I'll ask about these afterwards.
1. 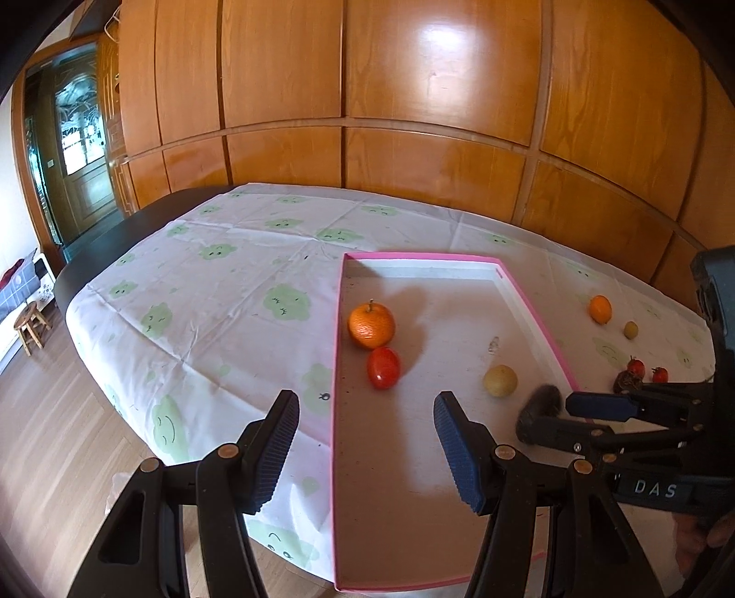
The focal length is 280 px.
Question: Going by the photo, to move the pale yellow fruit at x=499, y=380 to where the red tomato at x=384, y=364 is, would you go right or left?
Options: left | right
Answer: left

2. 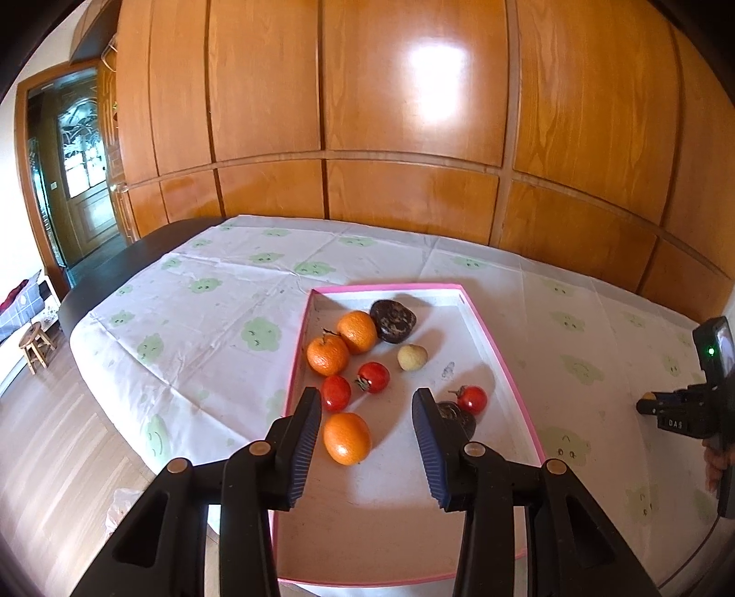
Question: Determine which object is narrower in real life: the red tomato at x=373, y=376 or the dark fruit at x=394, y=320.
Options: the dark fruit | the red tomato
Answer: the red tomato

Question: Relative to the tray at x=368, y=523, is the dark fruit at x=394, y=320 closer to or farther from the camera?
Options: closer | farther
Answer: farther

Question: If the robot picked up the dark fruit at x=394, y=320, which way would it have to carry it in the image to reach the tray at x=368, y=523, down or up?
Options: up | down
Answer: down

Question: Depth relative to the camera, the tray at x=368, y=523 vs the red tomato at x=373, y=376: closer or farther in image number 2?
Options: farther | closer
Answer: closer

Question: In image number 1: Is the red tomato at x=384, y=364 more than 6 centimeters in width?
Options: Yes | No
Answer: No

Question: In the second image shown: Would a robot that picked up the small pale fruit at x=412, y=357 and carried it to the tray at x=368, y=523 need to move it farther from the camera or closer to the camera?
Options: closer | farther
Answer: closer

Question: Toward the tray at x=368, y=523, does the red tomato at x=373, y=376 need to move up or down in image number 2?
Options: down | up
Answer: down

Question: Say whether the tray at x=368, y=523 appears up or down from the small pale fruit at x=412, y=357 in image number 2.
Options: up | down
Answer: down

